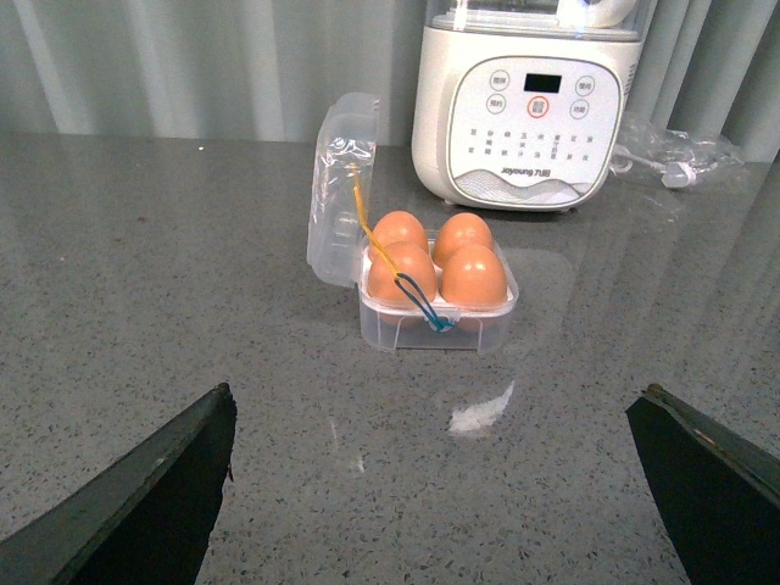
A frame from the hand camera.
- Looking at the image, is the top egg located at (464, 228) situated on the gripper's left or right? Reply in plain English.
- To line up with the top egg located at (464, 228), the gripper must shift right.
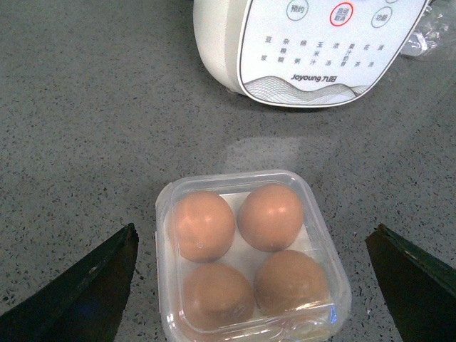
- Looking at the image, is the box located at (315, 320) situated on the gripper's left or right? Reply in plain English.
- To line up with the box located at (315, 320), the gripper must shift right.
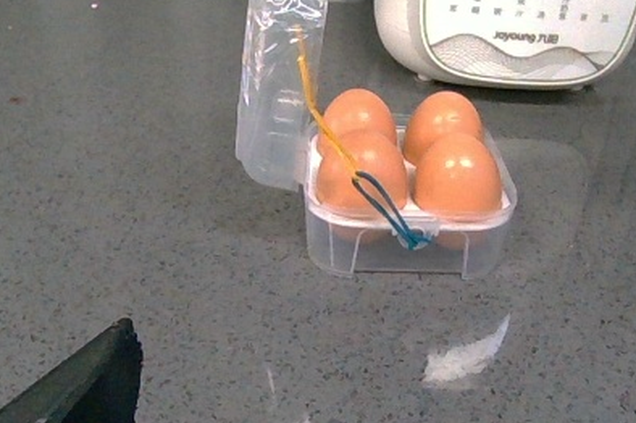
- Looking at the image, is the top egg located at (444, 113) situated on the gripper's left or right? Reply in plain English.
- To line up with the top egg located at (444, 113), the gripper must shift right.
